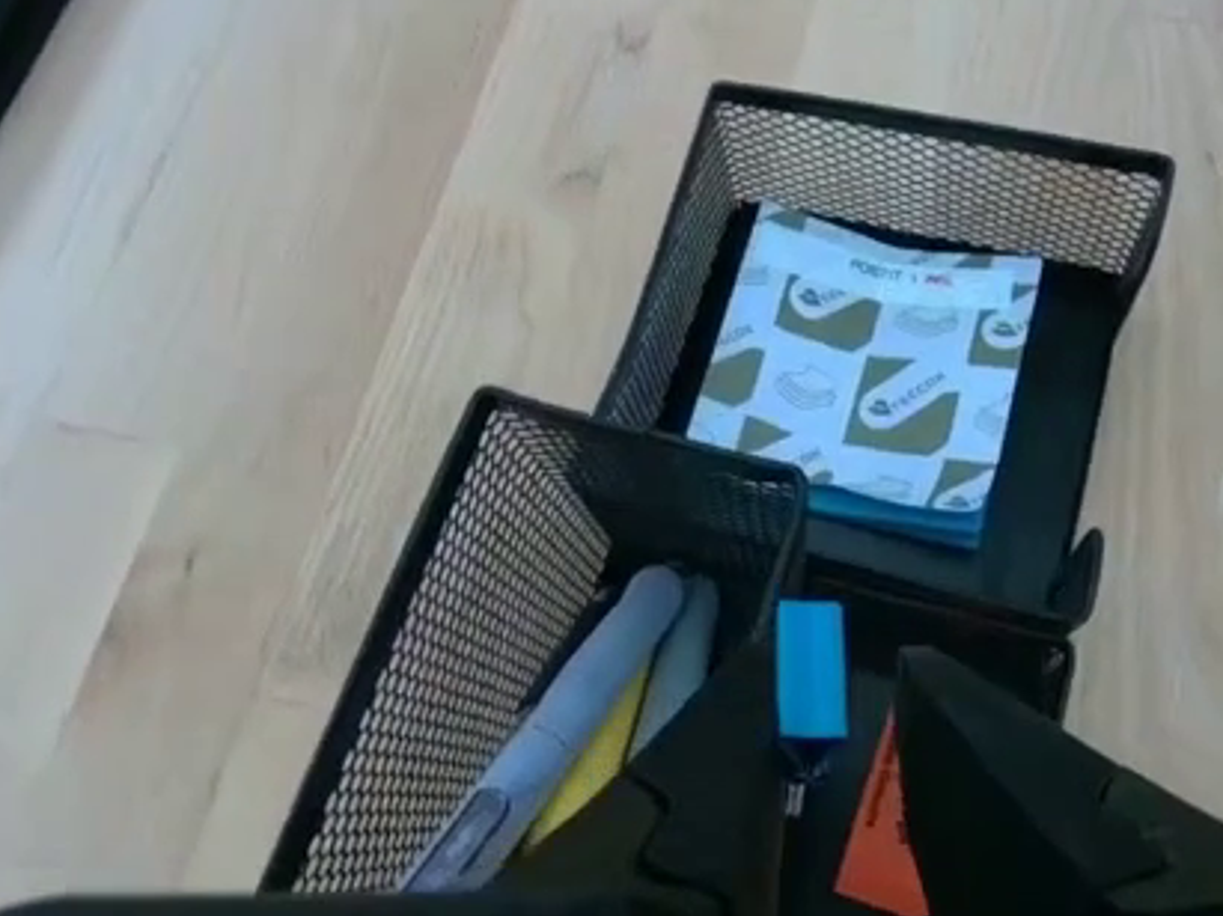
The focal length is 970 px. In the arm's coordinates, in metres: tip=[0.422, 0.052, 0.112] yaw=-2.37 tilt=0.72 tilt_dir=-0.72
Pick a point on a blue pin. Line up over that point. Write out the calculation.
Blue pin: at (813, 679)
Going straight down, the gripper lands at: (828, 677)
Offset right in the image ~ -0.001 m
Offset up in the image ~ -0.003 m
Image right, in the arm's axes = (cos(yaw), sin(yaw)) = (cos(-2.37), sin(-2.37)) = (-0.717, -0.697)
Image up, in the arm's axes = (-sin(yaw), cos(yaw)) = (0.697, -0.717)
Move = offset right * image right + offset up * image up = -0.001 * (-0.717, -0.697) + (-0.003) * (0.697, -0.717) = (-0.001, 0.003) m
Goal = tip + move = (0.422, 0.052) + (-0.001, 0.003) = (0.421, 0.055) m
Length of the move = sqrt((-0.001)**2 + 0.003**2) = 0.003 m
Lined up before moving (within 0.02 m)? 0.003 < 0.02, so yes
